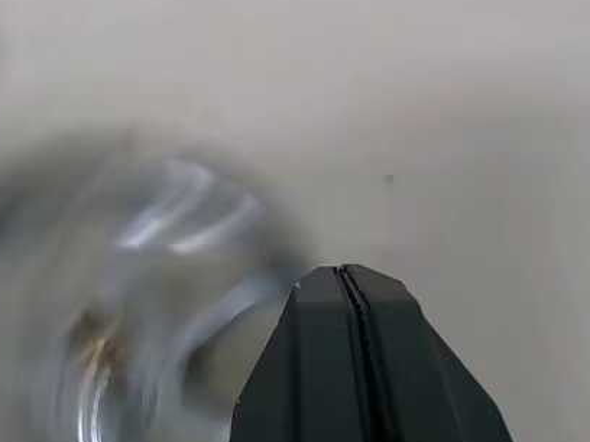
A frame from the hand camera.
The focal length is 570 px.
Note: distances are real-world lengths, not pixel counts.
The spot at 401,182 lies at a distance from the spot at 106,361 of about 7.4 centimetres.
In the real scene, the spot at 291,315 and the spot at 373,288 are separated by 1.3 centimetres, point to point.
Of the spot at 373,288 and the spot at 106,361, nearest the camera position is the spot at 373,288.
